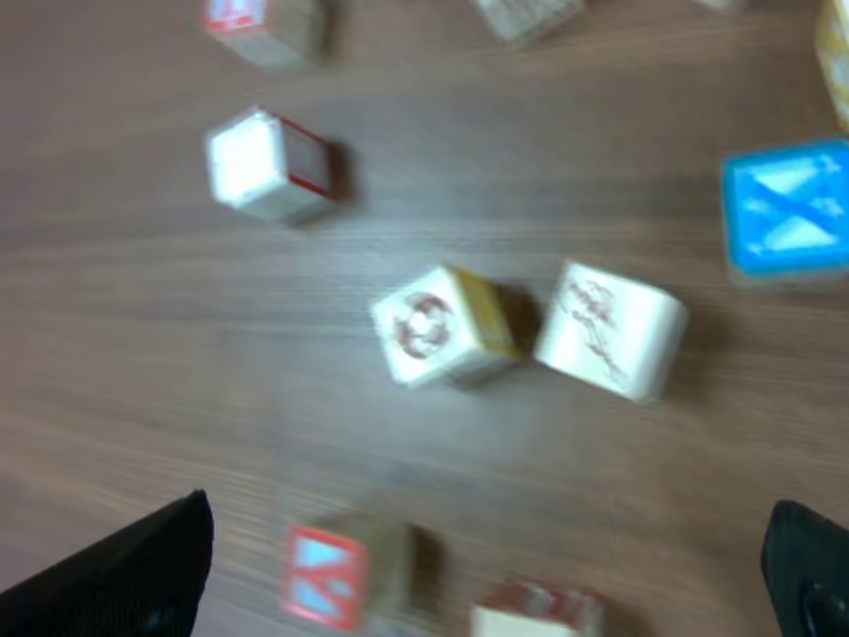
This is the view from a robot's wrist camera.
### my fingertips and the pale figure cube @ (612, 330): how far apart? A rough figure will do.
Approximately 0.08 meters

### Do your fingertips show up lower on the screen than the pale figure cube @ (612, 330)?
Yes

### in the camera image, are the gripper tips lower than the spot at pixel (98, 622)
No

